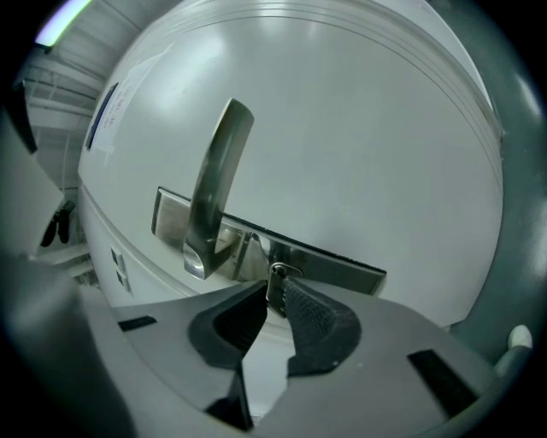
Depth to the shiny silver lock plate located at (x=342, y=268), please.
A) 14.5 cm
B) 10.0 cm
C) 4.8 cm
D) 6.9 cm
A
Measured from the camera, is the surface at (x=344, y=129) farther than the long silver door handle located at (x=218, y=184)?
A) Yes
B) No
A
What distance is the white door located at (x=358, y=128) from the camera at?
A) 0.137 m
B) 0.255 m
A
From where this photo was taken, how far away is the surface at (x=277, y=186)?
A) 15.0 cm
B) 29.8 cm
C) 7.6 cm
A
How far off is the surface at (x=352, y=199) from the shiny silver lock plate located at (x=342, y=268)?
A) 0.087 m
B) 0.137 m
A
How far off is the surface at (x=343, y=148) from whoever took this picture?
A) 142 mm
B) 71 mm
A
